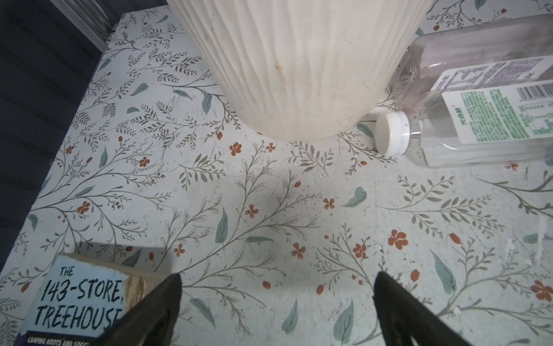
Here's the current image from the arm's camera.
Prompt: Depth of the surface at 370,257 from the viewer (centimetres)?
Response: approx. 18.0 centimetres

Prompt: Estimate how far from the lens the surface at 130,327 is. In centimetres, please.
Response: approx. 6.4 centimetres

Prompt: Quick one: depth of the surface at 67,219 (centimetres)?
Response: approx. 24.8 centimetres

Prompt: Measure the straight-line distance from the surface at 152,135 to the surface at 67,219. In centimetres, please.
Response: approx. 14.2 centimetres

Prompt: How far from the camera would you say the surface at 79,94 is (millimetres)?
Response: approx. 402 millimetres

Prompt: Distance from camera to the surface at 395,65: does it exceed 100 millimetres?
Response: yes

